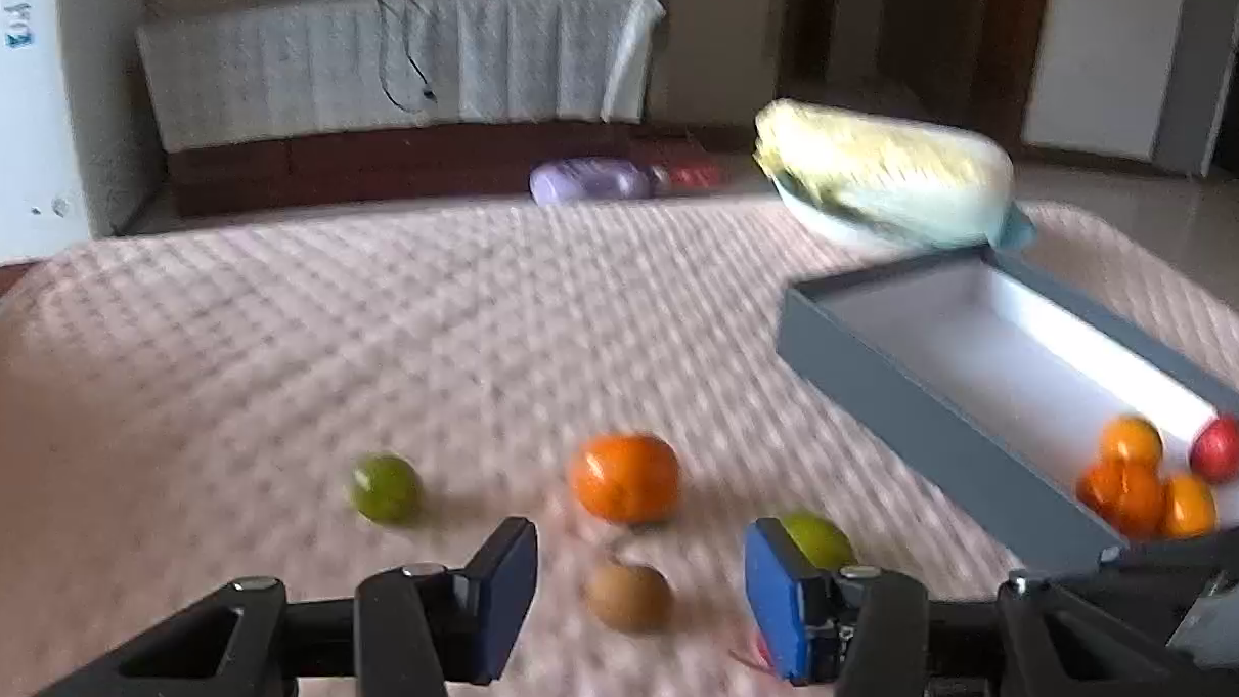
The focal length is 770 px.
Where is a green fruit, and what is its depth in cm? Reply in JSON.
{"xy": [386, 489], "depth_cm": 27.2}
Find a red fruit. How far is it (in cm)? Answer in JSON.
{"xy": [1221, 451], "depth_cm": 30.4}
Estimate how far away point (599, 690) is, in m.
0.23
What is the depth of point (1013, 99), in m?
2.50
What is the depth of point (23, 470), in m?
0.27
